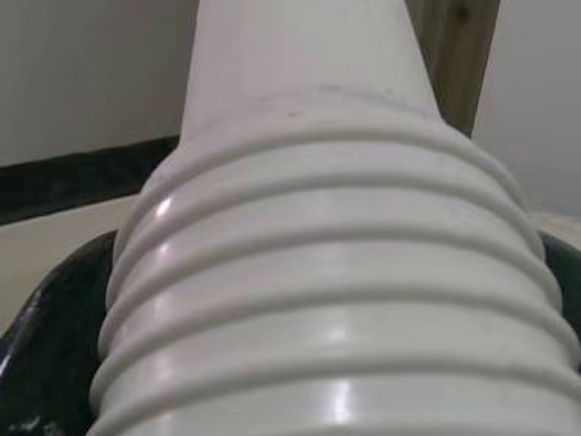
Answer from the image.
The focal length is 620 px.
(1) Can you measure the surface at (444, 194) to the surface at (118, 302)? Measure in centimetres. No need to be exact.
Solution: That's roughly 3 centimetres.
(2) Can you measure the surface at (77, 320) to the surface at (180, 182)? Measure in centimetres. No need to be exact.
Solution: That's roughly 2 centimetres.
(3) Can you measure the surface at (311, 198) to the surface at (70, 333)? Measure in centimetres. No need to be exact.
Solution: That's roughly 3 centimetres.
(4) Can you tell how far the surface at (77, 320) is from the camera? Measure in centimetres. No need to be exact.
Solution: Looks like 7 centimetres.
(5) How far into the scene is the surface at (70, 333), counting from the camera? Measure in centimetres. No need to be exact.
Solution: Depth: 7 centimetres.
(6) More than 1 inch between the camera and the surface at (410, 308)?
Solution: Yes.
